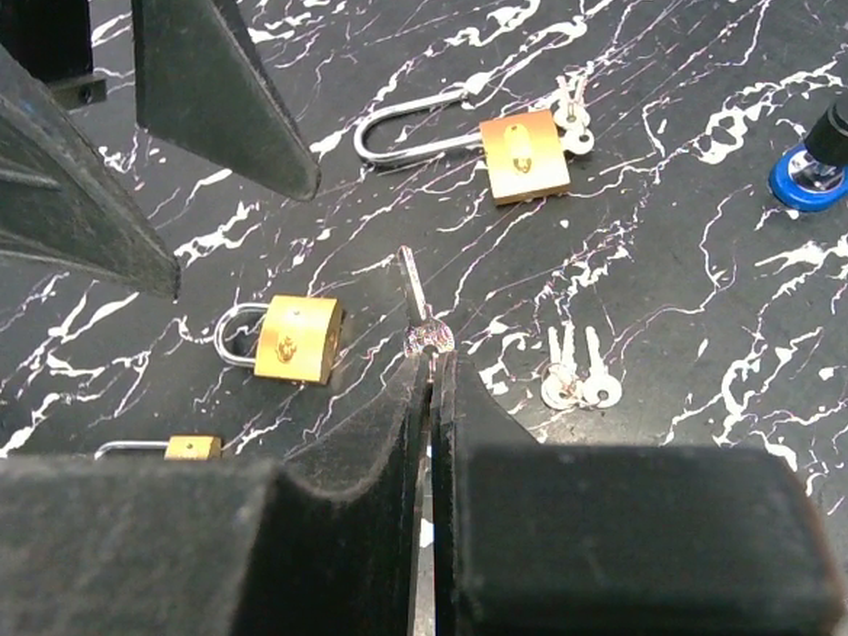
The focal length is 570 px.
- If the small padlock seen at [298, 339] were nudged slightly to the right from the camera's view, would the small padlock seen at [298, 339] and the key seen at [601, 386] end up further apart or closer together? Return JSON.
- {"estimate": "closer together"}
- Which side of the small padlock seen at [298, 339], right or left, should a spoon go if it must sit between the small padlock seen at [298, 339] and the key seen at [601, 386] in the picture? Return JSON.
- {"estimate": "right"}
